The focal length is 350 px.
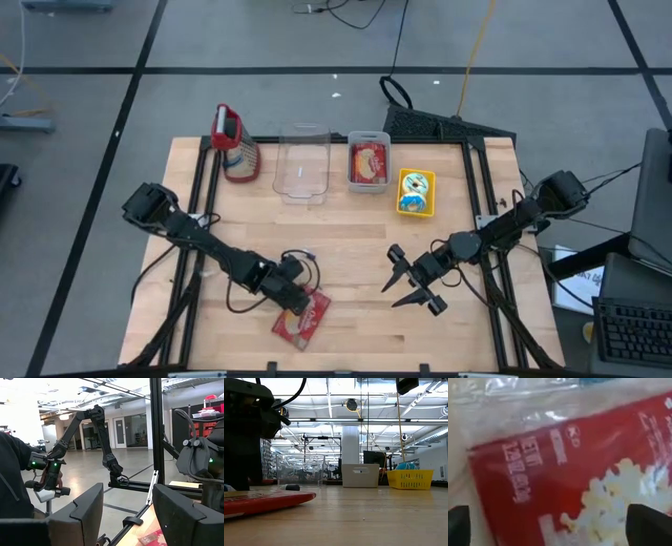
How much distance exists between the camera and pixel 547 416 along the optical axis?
0.404ft

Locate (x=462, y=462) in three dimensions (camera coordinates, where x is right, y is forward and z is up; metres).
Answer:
(-0.032, 0.112, 0.000)

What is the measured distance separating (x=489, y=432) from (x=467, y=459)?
1.2 cm

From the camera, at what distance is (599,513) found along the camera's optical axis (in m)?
0.136

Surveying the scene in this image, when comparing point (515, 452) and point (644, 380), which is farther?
point (644, 380)

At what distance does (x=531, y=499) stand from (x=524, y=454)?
0.016 metres

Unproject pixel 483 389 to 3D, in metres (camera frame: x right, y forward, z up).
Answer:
(-0.026, 0.113, 0.024)

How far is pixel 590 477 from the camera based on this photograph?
5.20 inches

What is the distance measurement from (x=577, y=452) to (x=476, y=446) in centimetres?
3.7

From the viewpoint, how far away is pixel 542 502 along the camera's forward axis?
12.4 cm

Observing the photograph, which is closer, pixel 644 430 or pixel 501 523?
pixel 501 523

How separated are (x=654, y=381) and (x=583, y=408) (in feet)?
0.113

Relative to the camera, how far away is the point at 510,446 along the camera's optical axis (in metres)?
0.118

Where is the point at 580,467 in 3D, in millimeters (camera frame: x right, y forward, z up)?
(7, 130, -2)

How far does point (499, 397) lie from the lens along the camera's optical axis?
0.116 meters

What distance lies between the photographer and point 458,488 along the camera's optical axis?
112 mm

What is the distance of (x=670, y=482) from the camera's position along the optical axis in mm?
150

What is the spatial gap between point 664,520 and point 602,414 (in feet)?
0.167

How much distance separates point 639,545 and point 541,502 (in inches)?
1.48

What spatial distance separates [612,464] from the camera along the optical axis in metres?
0.136

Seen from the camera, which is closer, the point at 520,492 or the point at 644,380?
the point at 520,492
